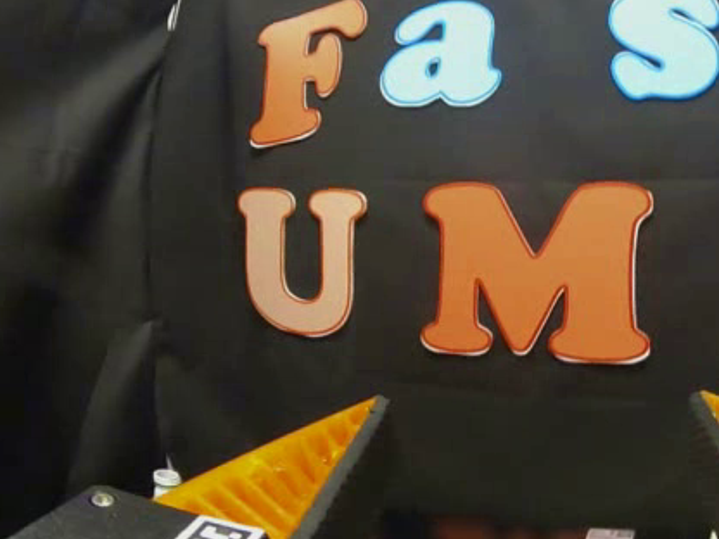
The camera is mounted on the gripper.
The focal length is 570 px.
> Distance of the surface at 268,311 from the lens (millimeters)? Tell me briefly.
From the lens, the surface at 268,311 is about 1035 mm away.
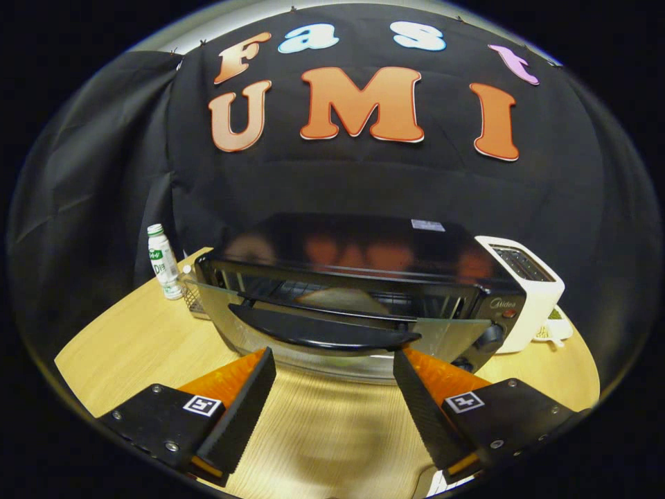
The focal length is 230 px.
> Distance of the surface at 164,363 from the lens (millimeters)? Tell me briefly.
From the lens, the surface at 164,363 is about 241 mm away.
